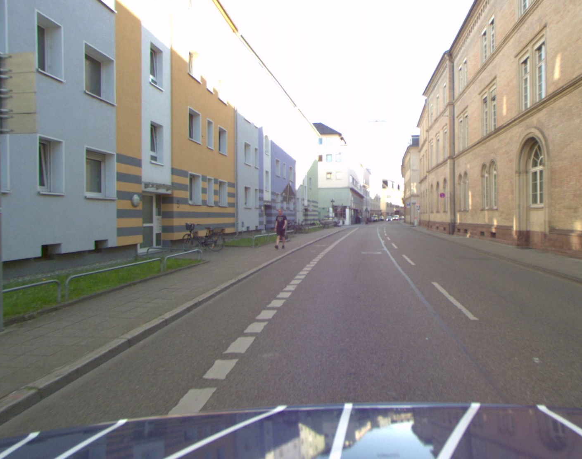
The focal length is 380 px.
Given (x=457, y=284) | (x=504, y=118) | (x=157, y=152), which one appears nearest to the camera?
(x=457, y=284)

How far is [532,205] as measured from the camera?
15.3 m

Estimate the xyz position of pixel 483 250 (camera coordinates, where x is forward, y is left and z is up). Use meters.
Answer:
(16.18, -8.87, -0.95)

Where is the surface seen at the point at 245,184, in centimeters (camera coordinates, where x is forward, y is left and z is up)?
(2373, 261, 277)

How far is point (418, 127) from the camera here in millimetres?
48323

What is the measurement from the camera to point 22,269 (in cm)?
928

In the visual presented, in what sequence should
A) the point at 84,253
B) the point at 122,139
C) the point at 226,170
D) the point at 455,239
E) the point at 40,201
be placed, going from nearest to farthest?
the point at 40,201 < the point at 84,253 < the point at 122,139 < the point at 226,170 < the point at 455,239

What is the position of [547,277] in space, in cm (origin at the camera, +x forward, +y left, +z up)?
(935, -700, -133)

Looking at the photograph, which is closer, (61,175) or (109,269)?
(61,175)

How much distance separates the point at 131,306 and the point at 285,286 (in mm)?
3191

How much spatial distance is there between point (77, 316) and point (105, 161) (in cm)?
652

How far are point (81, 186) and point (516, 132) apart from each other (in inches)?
662

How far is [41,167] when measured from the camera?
10054mm

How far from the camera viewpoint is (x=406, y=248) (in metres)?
17.5

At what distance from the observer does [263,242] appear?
2016 centimetres

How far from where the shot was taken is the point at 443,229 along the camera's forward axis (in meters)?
29.8

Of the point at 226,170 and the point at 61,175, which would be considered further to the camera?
the point at 226,170

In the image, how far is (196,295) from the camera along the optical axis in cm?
814

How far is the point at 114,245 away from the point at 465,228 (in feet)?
68.9

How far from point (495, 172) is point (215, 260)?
15.5m

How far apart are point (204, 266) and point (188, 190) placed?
558 cm

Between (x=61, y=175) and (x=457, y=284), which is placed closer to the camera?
(x=457, y=284)

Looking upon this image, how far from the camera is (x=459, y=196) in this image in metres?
26.0
